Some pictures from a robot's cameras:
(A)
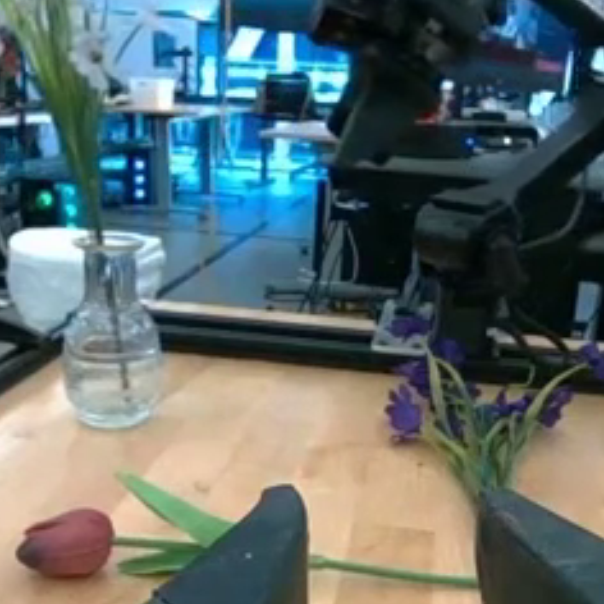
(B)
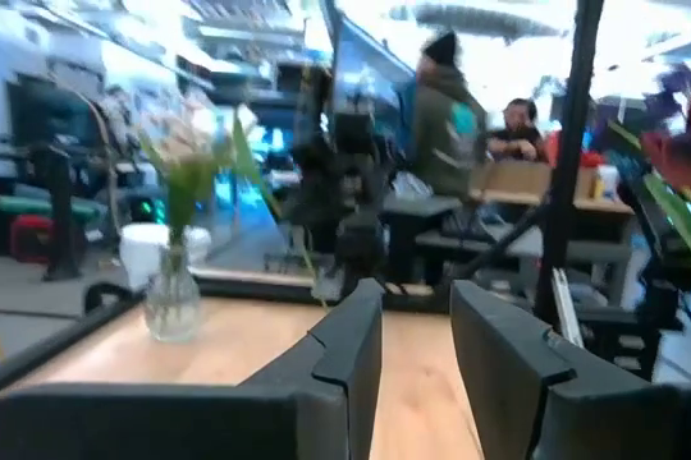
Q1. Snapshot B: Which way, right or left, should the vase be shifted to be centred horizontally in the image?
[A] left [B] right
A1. [B] right

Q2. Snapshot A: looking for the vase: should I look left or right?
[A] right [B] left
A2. [B] left

